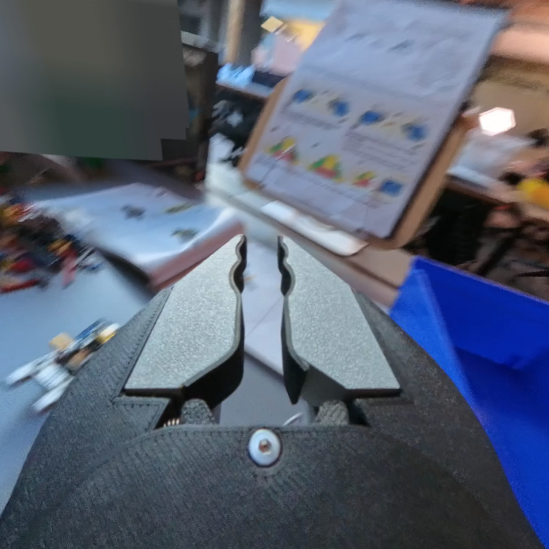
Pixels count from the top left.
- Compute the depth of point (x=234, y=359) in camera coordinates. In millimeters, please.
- 72 millimeters.
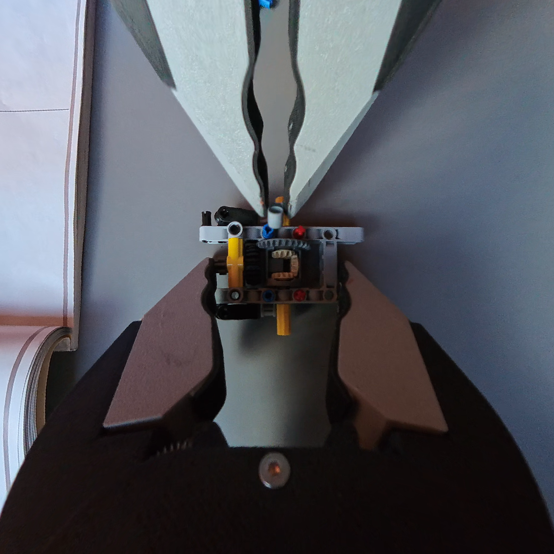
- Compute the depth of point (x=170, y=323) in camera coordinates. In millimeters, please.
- 89 millimeters.
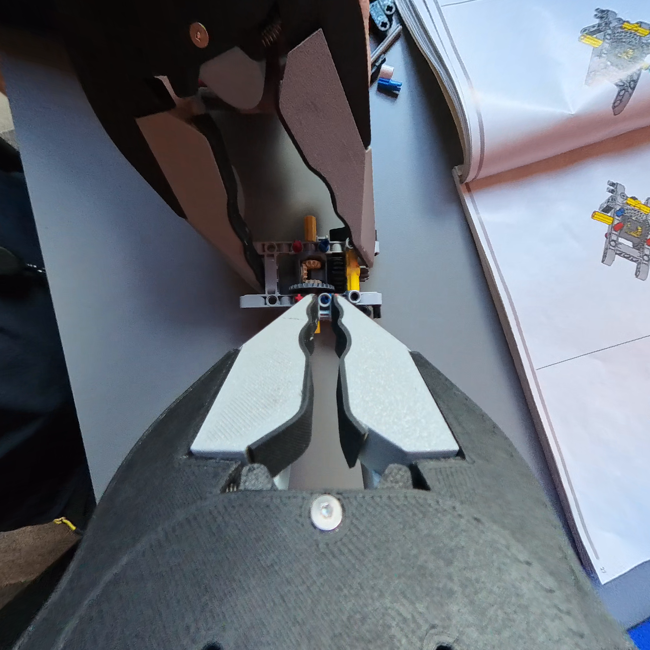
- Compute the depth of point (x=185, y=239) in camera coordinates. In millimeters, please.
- 186 millimeters.
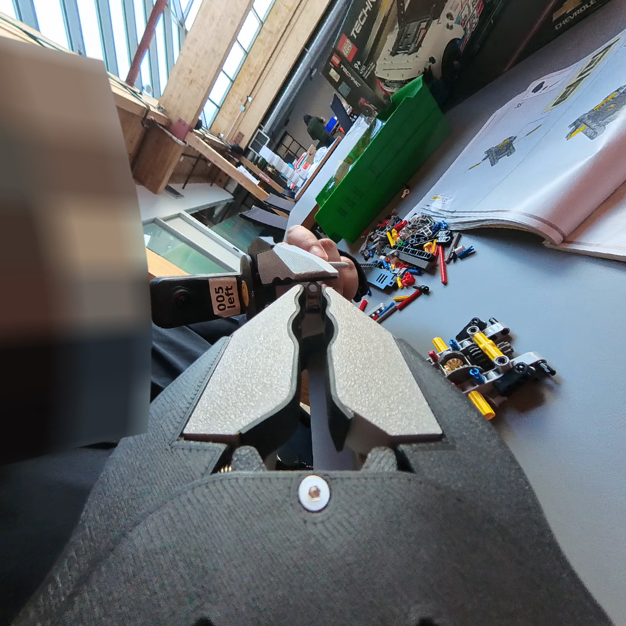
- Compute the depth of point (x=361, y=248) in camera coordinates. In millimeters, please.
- 491 millimeters.
